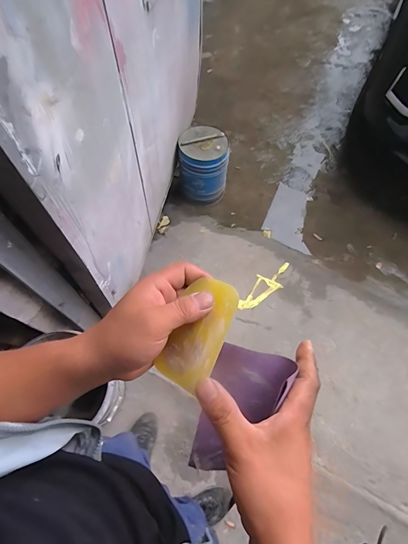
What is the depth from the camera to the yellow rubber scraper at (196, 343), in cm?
27.4
